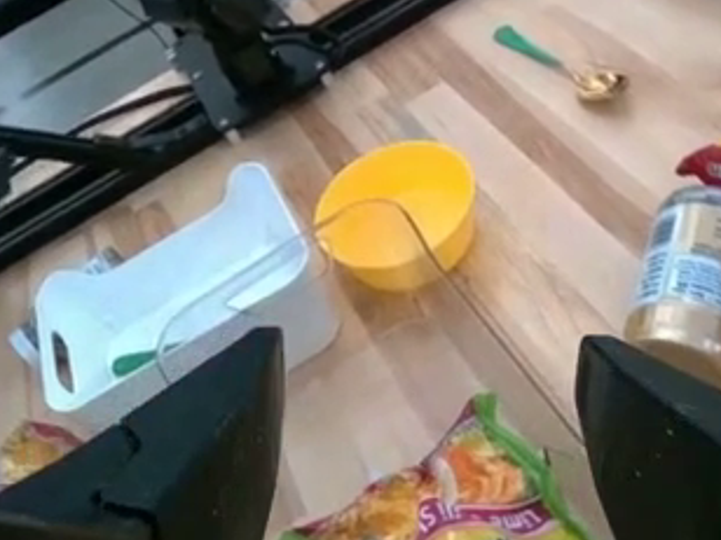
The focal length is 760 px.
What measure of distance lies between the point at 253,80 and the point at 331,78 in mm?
75

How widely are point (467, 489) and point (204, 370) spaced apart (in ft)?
1.054

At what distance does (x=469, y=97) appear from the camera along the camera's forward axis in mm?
656

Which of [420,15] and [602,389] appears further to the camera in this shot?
[420,15]

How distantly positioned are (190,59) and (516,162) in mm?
398

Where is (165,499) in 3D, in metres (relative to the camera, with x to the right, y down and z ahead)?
(-0.016, 0.019, 0.062)

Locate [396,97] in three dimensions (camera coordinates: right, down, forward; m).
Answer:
(0.033, -0.159, 0.691)

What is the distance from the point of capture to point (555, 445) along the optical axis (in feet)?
1.440

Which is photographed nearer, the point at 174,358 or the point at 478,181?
the point at 174,358

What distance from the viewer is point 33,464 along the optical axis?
0.515 metres

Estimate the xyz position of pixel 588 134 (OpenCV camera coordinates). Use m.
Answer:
(0.175, -0.104, 0.577)

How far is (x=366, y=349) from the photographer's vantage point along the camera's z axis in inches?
20.83

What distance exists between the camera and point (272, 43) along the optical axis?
0.742 metres

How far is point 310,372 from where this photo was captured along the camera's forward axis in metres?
0.533

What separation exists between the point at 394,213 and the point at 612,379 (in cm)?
45.1

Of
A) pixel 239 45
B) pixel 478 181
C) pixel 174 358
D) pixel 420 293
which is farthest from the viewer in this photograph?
pixel 239 45

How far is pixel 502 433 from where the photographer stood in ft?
1.363

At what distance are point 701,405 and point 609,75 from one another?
562 millimetres

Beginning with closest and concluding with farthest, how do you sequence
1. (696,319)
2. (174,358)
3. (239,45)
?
(696,319) < (174,358) < (239,45)

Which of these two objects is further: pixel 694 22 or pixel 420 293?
pixel 694 22

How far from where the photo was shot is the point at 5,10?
1.063 meters

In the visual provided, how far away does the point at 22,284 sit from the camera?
717 mm

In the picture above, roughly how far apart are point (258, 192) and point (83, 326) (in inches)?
6.58
